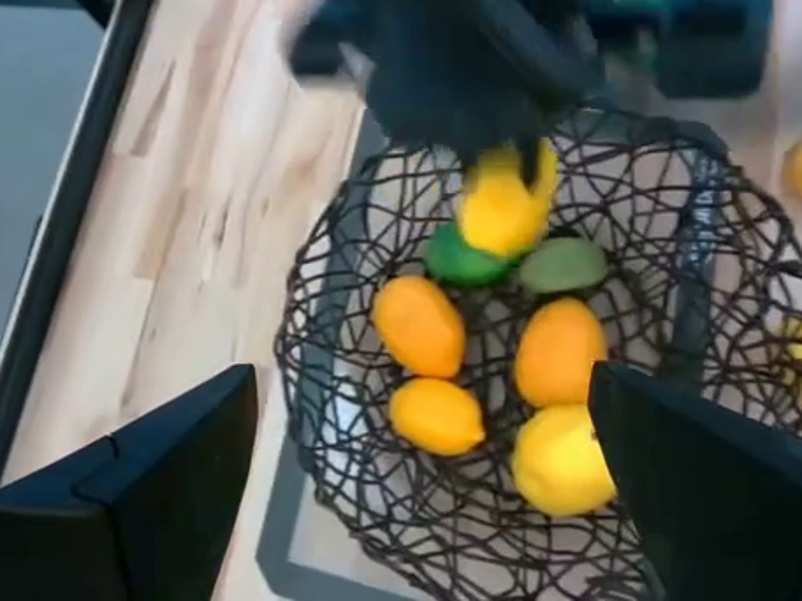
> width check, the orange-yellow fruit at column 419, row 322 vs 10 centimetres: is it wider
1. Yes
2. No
2. No
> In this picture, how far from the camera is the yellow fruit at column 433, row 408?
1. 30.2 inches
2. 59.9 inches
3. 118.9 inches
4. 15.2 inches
4. 15.2 inches
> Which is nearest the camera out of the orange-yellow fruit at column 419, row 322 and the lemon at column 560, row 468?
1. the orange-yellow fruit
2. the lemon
2. the lemon
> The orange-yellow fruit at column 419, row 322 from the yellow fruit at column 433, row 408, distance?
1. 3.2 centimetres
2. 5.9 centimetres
2. 5.9 centimetres
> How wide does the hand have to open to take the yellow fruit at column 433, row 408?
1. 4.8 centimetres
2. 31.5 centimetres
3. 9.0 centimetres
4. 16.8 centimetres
1. 4.8 centimetres
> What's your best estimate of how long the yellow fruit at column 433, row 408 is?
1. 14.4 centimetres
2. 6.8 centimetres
2. 6.8 centimetres
